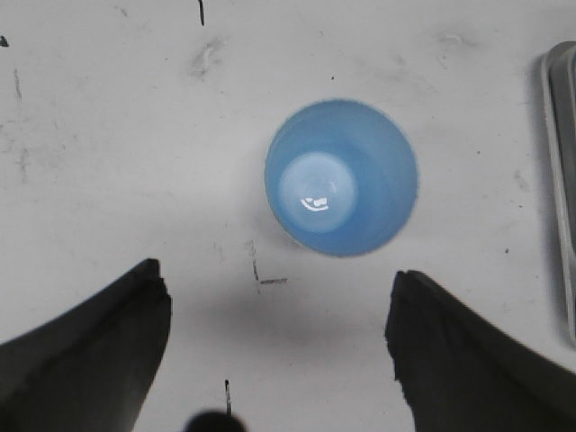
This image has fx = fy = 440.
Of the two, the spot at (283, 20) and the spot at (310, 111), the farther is the spot at (283, 20).
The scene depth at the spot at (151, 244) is 11.0 inches.
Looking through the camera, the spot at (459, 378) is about 3.3 inches away.
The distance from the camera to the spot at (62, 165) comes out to 11.0 inches.
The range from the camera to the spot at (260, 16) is 11.9 inches.
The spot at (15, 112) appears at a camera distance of 11.1 inches.
